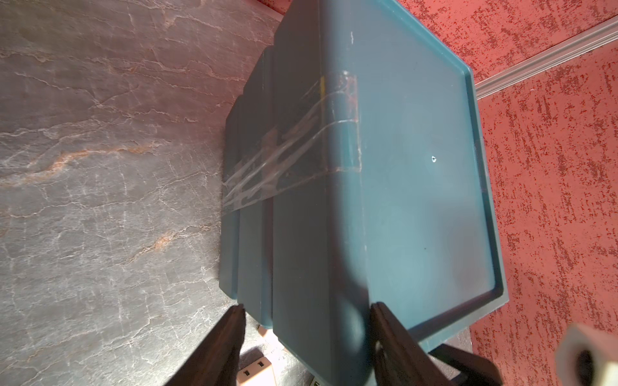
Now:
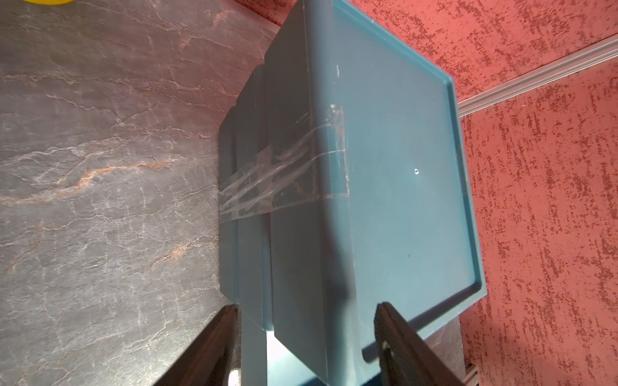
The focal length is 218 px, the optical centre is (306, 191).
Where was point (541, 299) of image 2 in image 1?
[554, 292]
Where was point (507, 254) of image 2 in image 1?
[517, 247]
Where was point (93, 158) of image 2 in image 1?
[68, 141]
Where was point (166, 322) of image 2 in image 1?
[150, 317]
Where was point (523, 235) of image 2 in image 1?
[534, 225]
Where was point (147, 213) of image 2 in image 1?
[128, 200]
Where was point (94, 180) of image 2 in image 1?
[69, 165]
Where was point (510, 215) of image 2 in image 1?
[519, 205]
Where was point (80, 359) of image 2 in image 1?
[53, 357]
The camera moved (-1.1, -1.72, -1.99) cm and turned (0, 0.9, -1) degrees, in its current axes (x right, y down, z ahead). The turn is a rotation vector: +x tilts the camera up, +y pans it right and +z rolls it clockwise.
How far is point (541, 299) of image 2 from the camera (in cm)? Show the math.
Same point in image 1: (554, 292)
Lens distortion: small, but non-square pixels can throw off triangulation
Depth by eye ≈ 54.0 cm
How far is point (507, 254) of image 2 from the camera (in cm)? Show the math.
Same point in image 1: (517, 247)
Lens distortion: small
With the camera's turn undone = (517, 247) rotated by (0, -0.9, 1) degrees = (509, 250)
Disparity in y = 250 − 254 = -4 px, too small to triangulate
Depth by eye ≈ 59.9 cm
